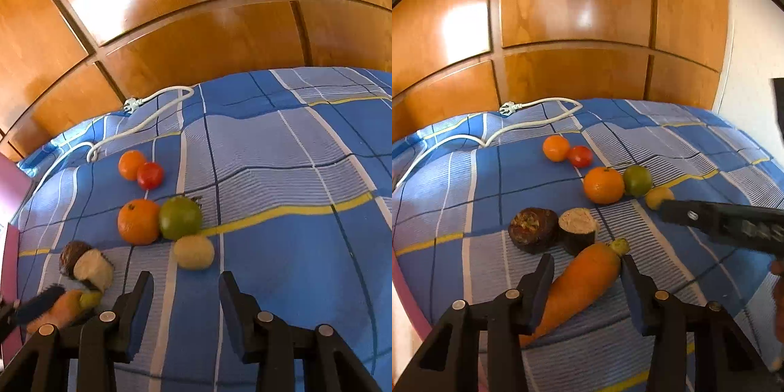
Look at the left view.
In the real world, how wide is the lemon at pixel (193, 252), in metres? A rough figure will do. Just about 0.03 m.
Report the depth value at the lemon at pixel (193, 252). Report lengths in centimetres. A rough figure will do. About 14 cm.
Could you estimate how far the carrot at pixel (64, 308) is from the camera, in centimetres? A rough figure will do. Depth: 13 cm.
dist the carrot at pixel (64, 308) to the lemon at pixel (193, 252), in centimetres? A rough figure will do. Estimated: 11 cm.
